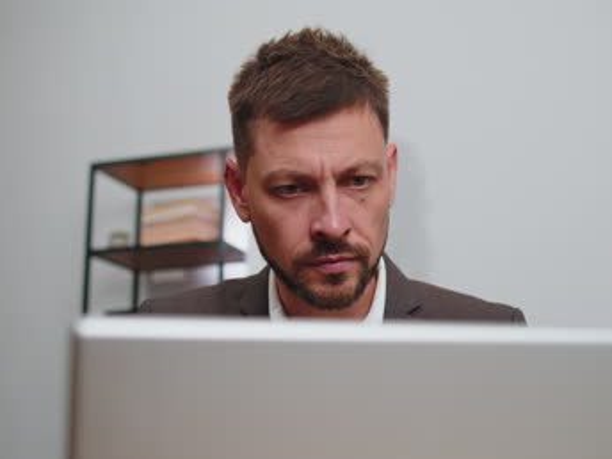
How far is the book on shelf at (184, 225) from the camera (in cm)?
248.6
